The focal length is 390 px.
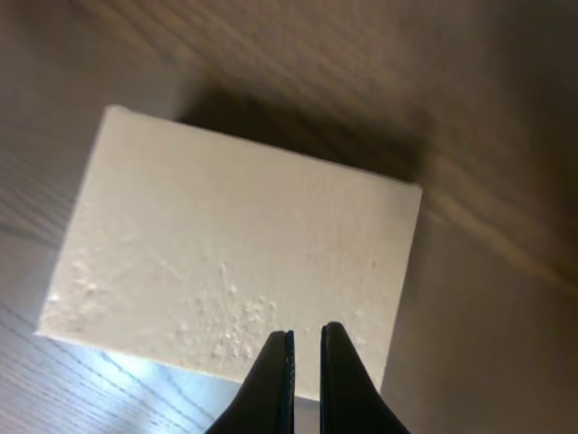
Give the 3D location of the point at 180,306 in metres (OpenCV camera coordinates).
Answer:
(-0.064, 0.053, 0.231)

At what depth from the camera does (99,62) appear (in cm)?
32.6

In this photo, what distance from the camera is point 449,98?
333mm

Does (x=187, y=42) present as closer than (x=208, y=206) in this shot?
No

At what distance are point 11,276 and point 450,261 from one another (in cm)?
38.5

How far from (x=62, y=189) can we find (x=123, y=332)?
17.4 cm

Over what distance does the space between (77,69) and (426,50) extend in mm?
295

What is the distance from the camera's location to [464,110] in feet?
1.095

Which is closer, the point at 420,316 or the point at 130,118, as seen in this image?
the point at 130,118

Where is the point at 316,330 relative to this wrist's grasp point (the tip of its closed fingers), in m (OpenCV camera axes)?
(0.015, 0.036, 0.148)

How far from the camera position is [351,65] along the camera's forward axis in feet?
1.081

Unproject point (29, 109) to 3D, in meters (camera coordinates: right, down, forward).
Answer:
(-0.218, -0.090, 0.329)

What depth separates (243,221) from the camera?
0.238m

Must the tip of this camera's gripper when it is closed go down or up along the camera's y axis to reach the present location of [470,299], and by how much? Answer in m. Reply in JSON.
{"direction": "down", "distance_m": 0.040}

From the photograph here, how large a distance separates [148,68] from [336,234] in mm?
218

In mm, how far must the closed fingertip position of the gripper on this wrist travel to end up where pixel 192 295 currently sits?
151

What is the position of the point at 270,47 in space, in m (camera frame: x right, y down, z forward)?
(-0.015, -0.142, 0.327)

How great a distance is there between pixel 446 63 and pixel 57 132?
335 millimetres

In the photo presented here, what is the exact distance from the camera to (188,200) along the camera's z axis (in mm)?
236

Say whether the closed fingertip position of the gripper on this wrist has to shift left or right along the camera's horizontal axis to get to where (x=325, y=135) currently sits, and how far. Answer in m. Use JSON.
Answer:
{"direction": "right", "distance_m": 0.030}

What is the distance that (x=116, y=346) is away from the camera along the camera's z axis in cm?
22.0

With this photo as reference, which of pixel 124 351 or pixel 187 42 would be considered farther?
pixel 187 42

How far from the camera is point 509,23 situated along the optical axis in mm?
328

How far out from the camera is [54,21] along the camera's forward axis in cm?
32.3
